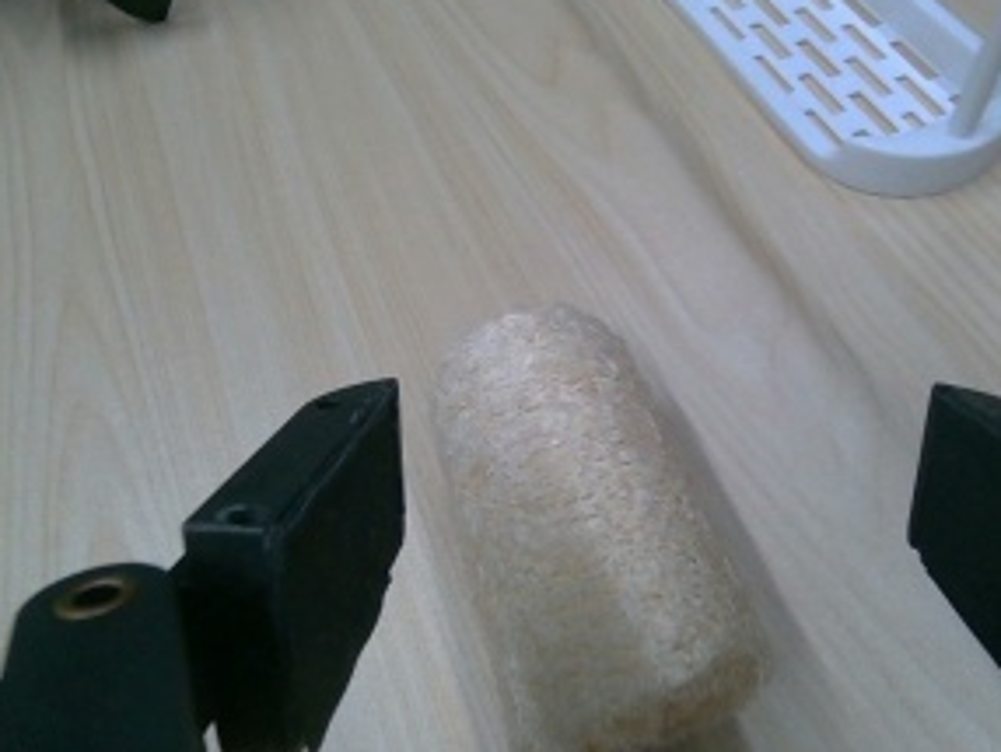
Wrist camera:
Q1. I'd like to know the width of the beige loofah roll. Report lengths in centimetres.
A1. 4.4

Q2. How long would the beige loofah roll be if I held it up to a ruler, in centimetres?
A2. 8.4

